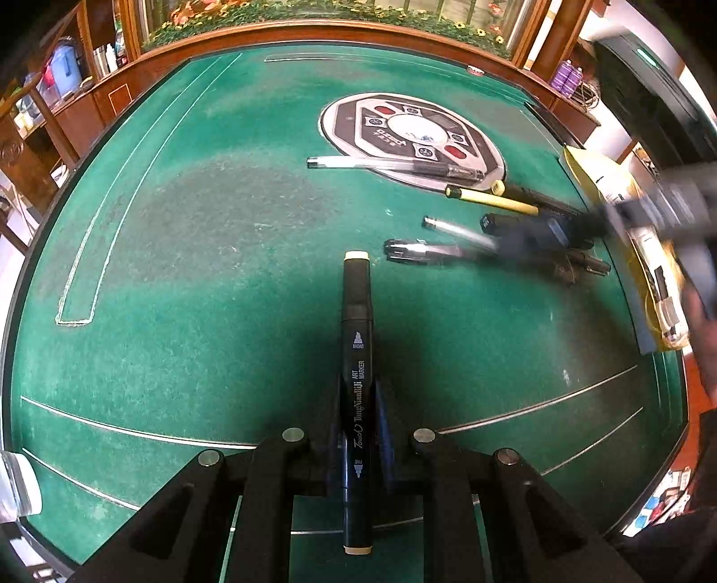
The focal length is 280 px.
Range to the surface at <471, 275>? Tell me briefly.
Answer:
About 0.164 m from the camera.
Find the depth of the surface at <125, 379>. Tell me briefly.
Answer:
0.111 m, roughly.
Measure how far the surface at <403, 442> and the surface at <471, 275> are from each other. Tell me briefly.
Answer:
Somewhere around 0.123 m.
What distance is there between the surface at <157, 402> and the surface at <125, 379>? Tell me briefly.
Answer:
Straight line: 0.027 m.
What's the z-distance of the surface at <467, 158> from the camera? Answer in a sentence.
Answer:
Its depth is about 0.219 m.
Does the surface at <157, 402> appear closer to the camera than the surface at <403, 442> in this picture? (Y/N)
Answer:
N
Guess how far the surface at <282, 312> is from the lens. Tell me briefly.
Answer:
Around 0.139 m.
